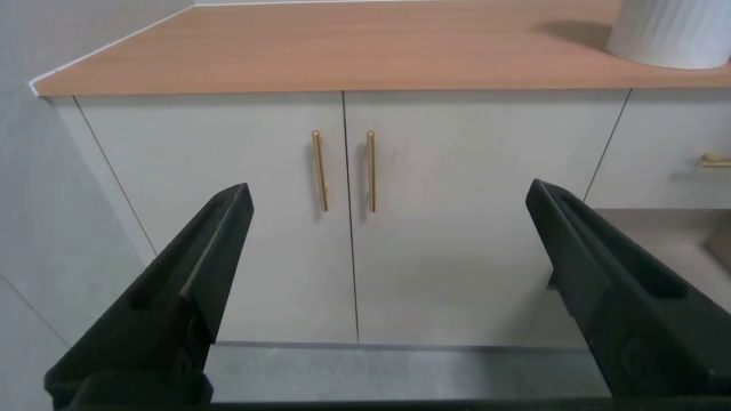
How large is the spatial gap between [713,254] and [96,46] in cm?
126.0

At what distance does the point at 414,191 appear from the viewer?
631mm

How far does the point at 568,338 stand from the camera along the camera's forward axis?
0.91 metres

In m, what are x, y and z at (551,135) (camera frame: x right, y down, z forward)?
(0.283, -0.114, 0.557)

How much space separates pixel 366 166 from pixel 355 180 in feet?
0.11

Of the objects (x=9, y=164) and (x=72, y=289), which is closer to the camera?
(x=9, y=164)

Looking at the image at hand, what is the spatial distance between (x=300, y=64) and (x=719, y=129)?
638 millimetres

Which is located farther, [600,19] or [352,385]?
[352,385]

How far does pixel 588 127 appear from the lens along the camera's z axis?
54.6cm

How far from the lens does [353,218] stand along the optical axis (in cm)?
67.7

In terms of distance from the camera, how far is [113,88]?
1.708 ft

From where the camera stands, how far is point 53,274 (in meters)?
0.56

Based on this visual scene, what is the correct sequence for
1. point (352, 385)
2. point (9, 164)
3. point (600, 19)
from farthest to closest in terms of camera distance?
point (352, 385)
point (600, 19)
point (9, 164)

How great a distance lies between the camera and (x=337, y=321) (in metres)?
0.89

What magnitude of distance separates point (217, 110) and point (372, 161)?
0.790ft

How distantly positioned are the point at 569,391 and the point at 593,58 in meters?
0.82

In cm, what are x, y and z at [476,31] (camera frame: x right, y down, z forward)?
(21.8, -34.5, 70.9)

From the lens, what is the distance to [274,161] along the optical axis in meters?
0.60

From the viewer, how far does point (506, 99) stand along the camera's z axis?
522 millimetres

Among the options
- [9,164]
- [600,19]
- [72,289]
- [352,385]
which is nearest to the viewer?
[9,164]

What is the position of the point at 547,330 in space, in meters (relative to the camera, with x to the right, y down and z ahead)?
(0.445, 0.291, 0.891)

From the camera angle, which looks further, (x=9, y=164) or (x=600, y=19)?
(x=600, y=19)

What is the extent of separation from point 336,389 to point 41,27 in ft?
3.17
